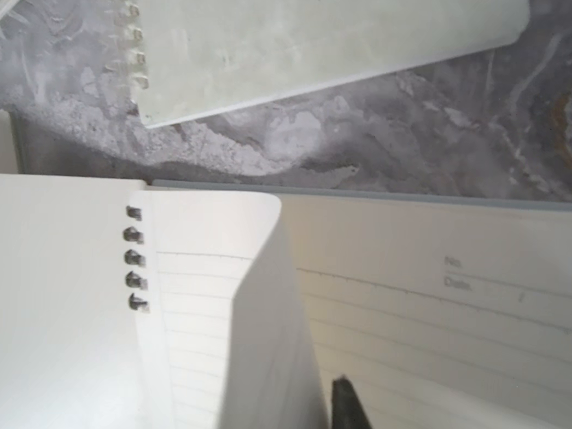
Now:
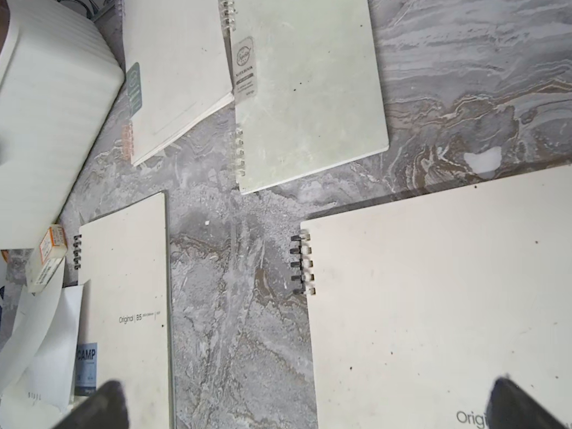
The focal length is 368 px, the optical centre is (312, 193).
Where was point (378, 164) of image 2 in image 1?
[481, 81]
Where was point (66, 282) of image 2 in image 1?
out of view
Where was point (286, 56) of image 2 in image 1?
out of view
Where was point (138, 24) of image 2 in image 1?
out of view
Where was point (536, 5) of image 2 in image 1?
out of view
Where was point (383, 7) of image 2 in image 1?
out of view
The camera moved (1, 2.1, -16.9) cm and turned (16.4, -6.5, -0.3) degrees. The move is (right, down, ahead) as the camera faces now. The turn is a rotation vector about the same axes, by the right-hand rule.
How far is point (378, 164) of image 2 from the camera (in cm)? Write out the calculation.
Same point in image 1: (481, 81)
Lens distortion: small, but non-square pixels can throw off triangulation
Depth ≈ 27.0 cm
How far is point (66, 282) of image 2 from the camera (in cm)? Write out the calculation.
Same point in image 1: out of view, so can't triangulate
Depth ≈ 52.0 cm
